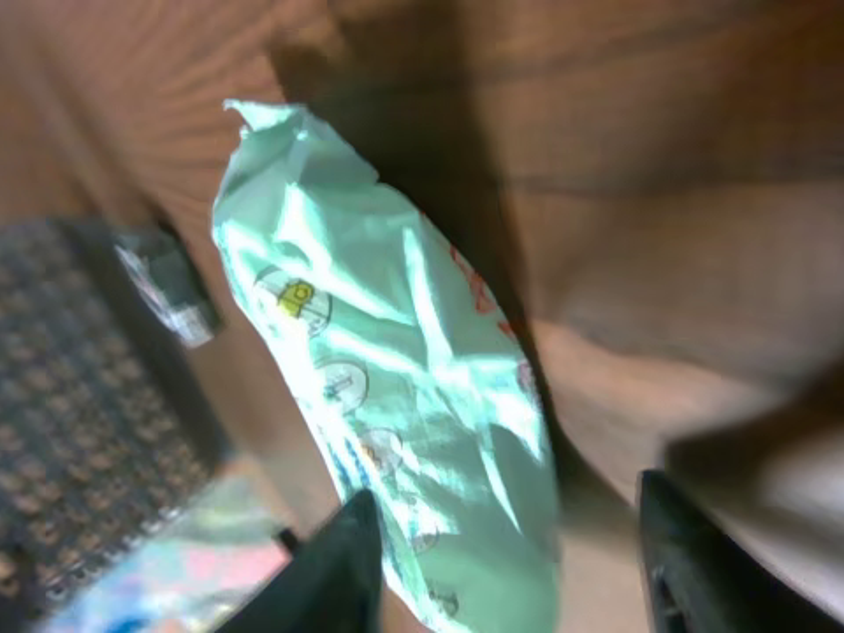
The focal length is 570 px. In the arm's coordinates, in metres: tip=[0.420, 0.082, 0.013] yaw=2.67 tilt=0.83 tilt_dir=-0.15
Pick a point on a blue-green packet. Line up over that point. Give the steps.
Blue-green packet: pixel (361, 296)
Where the gripper would land: (590, 437)
Offset right in the picture ≈ -0.033 m
Offset up in the picture ≈ 0.029 m
Picture right, in the arm's axes = (cos(yaw), sin(yaw)) = (cos(2.67), sin(2.67)) = (-0.891, 0.454)
Picture up, in the arm's axes = (-sin(yaw), cos(yaw)) = (-0.454, -0.891)
Move = offset right * picture right + offset up * picture up = -0.033 * (-0.891, 0.454) + 0.029 * (-0.454, -0.891) = (0.016, -0.041) m
Target = tip + move = (0.420, 0.082) + (0.016, -0.041) = (0.436, 0.041) m
Distance to move = sqrt(0.016^2 + (-0.041)^2) = 0.044 m
Lined up to begin with (within 0.02 m)? 0.044 >= 0.02, so no
